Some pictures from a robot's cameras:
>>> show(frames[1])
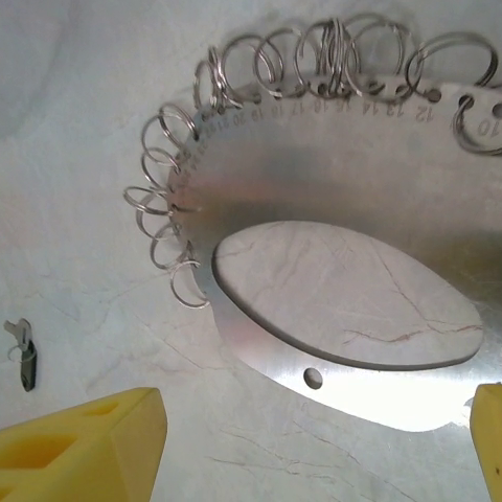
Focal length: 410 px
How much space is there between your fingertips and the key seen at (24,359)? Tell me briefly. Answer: Around 34.0 centimeters, I'd say.
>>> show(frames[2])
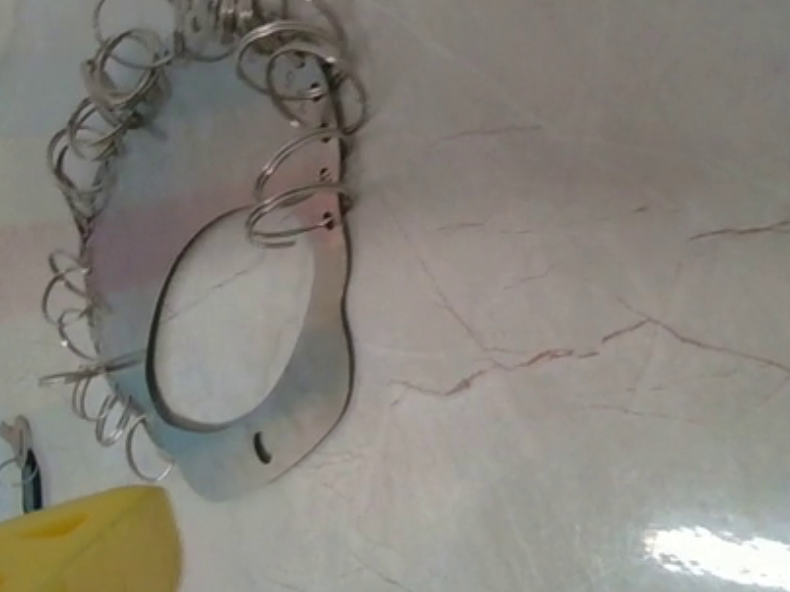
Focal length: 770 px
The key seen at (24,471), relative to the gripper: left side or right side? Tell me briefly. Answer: Looks like left.
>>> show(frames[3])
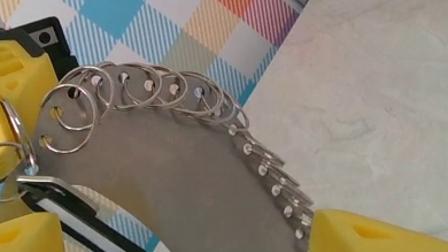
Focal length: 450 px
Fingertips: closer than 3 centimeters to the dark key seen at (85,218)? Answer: no
